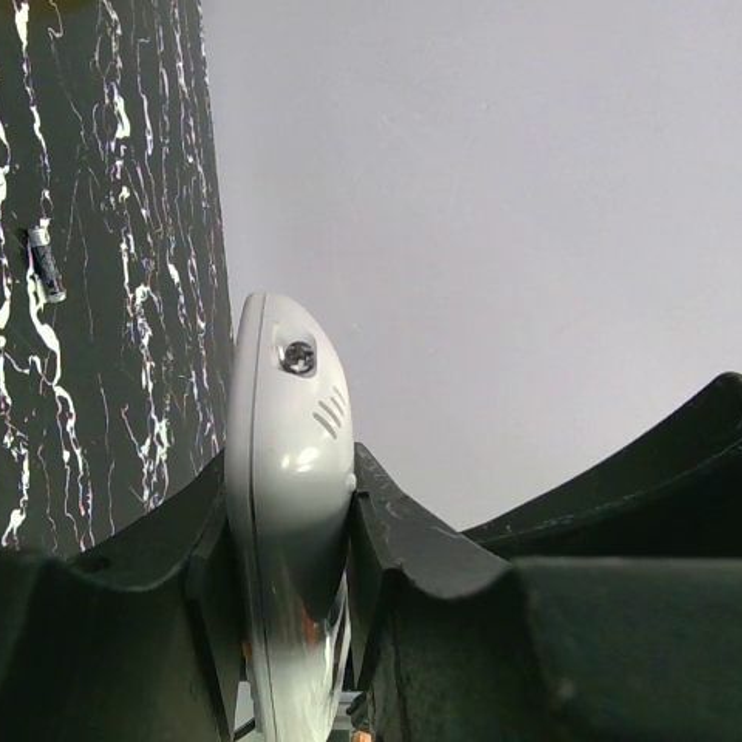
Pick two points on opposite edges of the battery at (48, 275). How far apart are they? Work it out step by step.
Real span ≈ 4.4 cm
Endpoints: (34, 227), (57, 302)
Span in the image = √((57 - 34)² + (302 - 227)²) = 78 px
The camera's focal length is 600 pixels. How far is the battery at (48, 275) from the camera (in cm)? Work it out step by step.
Distance from the camera = focal length · real span / span in the image = 600 · 4.4 / 78 = 33.8 cm
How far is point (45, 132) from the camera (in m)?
0.362
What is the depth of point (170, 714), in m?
0.067
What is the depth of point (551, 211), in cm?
72.5
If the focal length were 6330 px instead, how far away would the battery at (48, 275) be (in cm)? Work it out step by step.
Distance from the camera = focal length · real span / span in the image = 6330 · 4.4 / 78 = 357.1 cm
